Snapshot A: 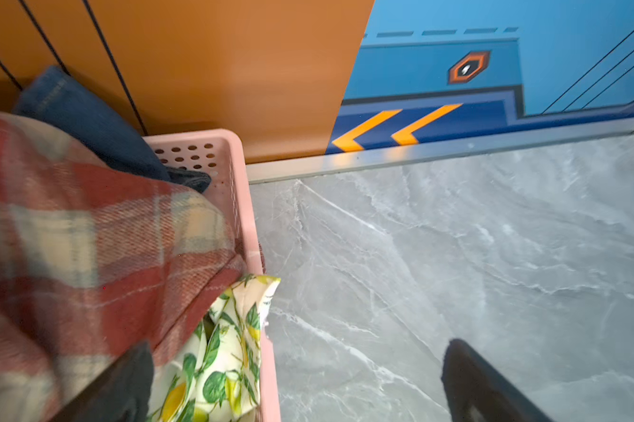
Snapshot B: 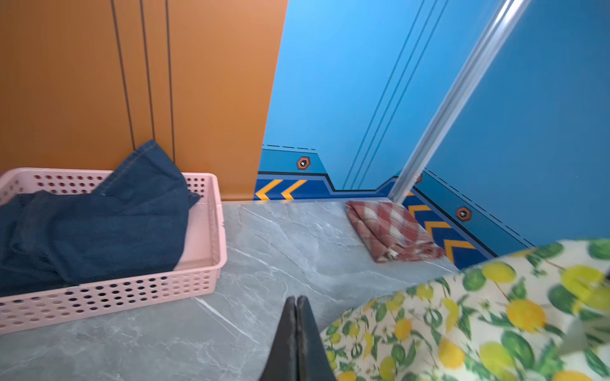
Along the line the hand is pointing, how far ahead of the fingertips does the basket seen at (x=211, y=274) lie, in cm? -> 19.1
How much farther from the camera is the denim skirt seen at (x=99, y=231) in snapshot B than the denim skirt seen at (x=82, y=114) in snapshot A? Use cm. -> 12.2
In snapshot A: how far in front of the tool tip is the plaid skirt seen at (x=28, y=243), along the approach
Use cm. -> 8.6
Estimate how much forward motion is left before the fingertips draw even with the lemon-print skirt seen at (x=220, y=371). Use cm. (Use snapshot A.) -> 8.3
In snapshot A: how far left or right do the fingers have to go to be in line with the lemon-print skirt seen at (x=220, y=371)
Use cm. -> left by 5.4
